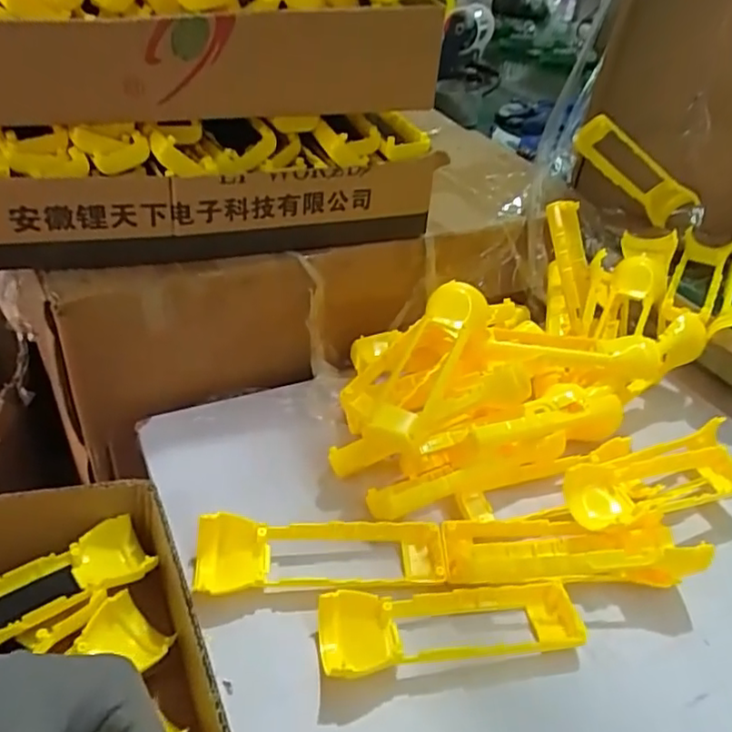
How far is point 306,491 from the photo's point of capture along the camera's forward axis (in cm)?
47.5

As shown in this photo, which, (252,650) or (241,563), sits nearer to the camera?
(252,650)

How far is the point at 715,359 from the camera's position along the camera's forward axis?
0.593 metres

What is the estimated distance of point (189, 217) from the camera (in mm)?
468

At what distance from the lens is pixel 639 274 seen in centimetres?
61.2

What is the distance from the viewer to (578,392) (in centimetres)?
51.8

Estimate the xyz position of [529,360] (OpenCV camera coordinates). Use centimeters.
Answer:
(13.6, -0.5, 51.0)

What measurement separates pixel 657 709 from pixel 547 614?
7.9 centimetres

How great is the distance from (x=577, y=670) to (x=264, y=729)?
0.191m

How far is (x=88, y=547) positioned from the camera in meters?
0.436

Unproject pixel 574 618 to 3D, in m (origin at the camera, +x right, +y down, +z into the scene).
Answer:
(0.133, 0.161, 0.392)

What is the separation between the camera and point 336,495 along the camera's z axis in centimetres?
47.1

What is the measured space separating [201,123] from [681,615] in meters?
0.497

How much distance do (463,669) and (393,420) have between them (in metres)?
0.165

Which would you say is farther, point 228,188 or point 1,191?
point 228,188

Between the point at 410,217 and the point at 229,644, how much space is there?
37.1 centimetres

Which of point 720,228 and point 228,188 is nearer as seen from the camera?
point 228,188

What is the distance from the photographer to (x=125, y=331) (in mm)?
475

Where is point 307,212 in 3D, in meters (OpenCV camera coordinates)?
(-0.048, -0.127, 0.509)

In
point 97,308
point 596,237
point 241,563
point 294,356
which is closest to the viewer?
point 241,563

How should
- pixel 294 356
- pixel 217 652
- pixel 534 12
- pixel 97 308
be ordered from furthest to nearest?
pixel 534 12, pixel 294 356, pixel 97 308, pixel 217 652

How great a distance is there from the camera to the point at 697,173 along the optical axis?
712mm

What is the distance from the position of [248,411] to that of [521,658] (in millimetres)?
288
